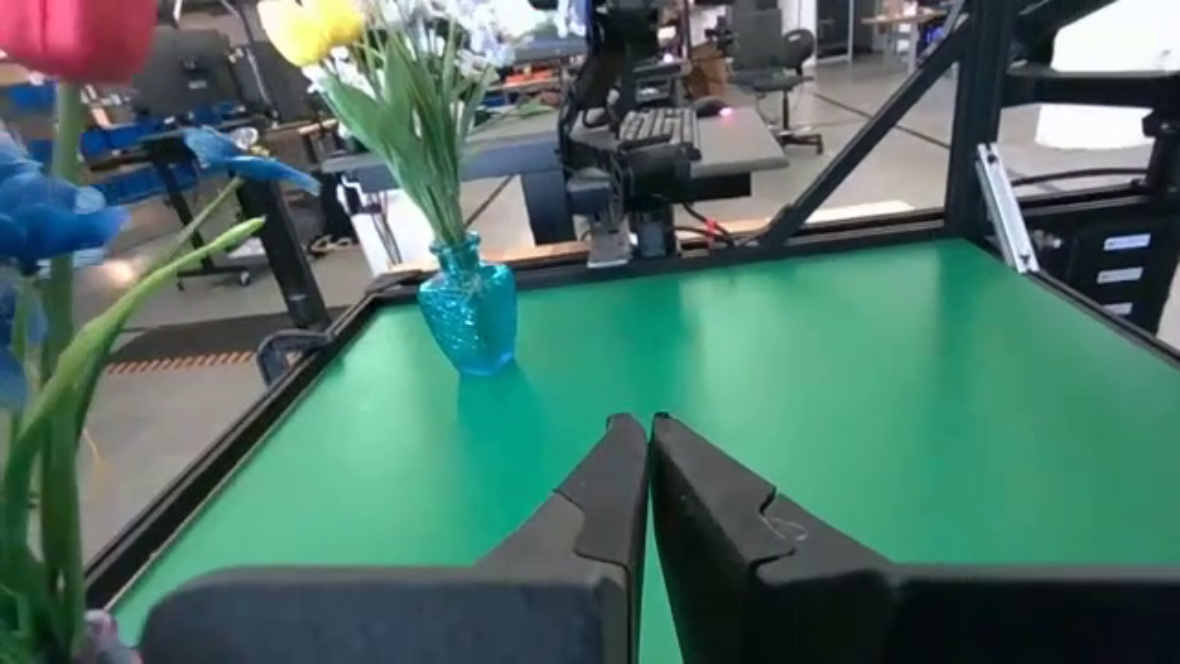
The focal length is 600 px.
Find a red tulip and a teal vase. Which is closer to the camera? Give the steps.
Red tulip: pixel (80, 39), depth ≈ 12.8 cm
Teal vase: pixel (469, 294), depth ≈ 51.1 cm
Depths: 12.8 < 51.1
Answer: red tulip
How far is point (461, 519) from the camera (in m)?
0.390
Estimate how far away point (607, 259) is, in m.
0.734
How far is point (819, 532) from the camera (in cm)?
6.4
